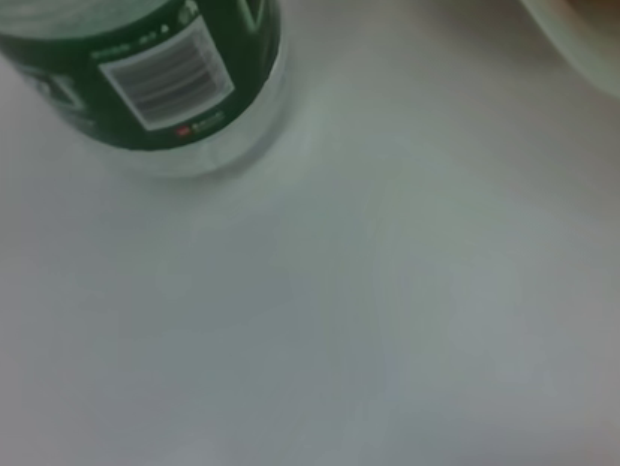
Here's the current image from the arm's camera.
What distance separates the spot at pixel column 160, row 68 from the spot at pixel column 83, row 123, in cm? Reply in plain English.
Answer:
The direct distance between the spot at pixel column 160, row 68 and the spot at pixel column 83, row 123 works out to 3.1 cm.
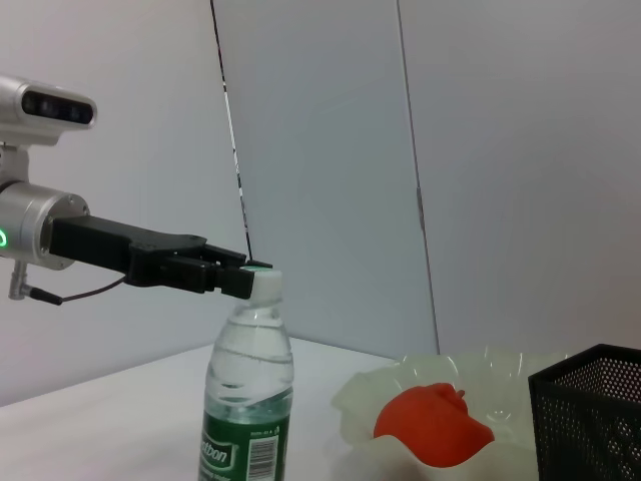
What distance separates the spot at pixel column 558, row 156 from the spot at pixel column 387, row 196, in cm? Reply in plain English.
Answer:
The direct distance between the spot at pixel column 558, row 156 and the spot at pixel column 387, row 196 works out to 22.2 cm.
